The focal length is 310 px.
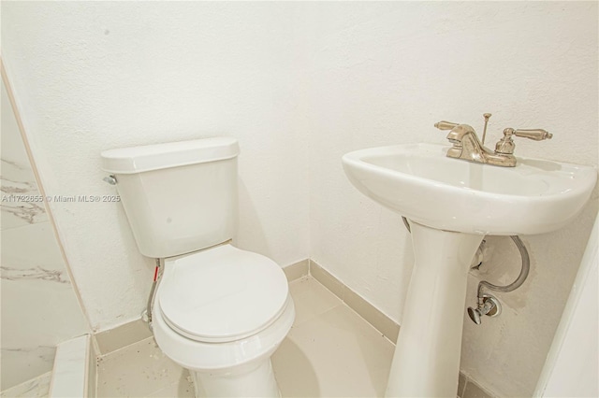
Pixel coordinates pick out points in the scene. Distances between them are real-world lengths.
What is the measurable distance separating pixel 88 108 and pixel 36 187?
0.27 m

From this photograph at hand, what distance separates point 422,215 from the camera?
0.55 m

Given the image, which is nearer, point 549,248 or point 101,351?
point 549,248

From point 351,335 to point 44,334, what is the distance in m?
1.07

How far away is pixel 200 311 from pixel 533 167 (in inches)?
31.7

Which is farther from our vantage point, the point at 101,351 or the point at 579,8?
the point at 101,351

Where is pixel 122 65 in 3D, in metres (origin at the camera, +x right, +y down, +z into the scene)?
(-0.54, -0.40, 0.92)

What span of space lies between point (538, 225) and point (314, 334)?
95 cm

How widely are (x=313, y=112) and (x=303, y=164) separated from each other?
24cm

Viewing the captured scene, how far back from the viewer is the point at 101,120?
93 cm

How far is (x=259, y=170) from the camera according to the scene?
1.27 meters

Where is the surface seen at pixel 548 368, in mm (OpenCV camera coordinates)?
(358, 244, 439)

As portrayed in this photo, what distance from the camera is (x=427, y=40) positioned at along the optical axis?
81 cm

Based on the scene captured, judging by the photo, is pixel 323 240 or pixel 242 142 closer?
pixel 242 142

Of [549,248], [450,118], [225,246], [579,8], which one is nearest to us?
[579,8]

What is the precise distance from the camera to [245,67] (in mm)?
1121

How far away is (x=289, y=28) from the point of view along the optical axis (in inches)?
46.5

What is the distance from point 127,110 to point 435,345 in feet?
3.61

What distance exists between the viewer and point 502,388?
84cm

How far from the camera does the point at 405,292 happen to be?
1.06 metres

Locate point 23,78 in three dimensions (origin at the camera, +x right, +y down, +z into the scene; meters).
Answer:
(-0.74, -0.32, 0.83)

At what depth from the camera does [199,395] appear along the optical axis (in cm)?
93

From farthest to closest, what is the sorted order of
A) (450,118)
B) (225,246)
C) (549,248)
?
(225,246) → (450,118) → (549,248)
